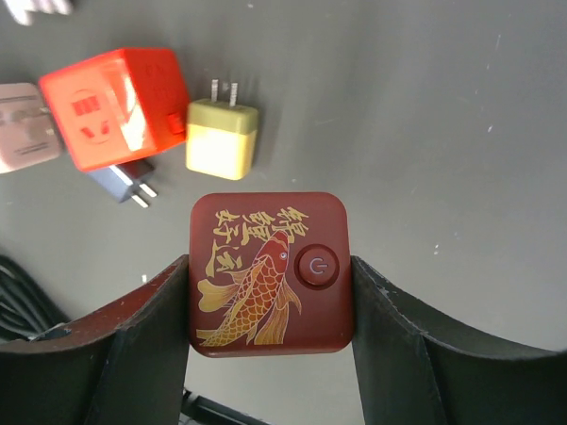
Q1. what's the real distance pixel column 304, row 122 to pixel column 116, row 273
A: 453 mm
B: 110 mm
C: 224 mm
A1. C

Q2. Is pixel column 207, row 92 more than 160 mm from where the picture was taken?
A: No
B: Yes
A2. B

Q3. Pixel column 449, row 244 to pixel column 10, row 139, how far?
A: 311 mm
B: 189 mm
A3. A

